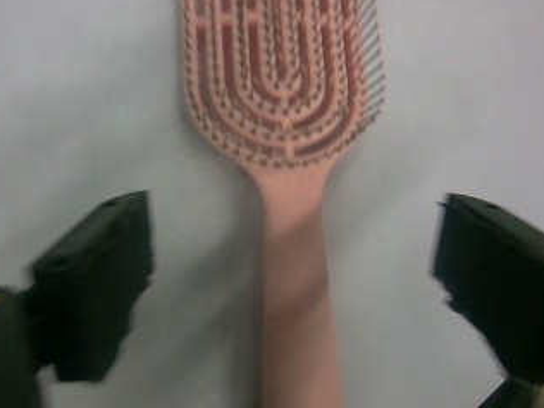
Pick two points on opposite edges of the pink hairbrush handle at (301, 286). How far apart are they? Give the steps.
Real span ≈ 2.2 cm
Edges: (264, 288), (327, 286)
Apparent span = √((327 - 264)² + (288 - 286)²) = 63 px
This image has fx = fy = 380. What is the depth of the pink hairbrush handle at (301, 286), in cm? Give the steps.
Depth = focal length · real span / apparent span = 380 · 2.2 / 63 = 13.3 cm
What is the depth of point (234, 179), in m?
0.149
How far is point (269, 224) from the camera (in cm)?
13.3
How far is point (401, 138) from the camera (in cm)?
15.9
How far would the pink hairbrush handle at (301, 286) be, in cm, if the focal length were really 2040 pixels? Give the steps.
Depth = focal length · real span / apparent span = 2040 · 2.2 / 63 = 71.2 cm
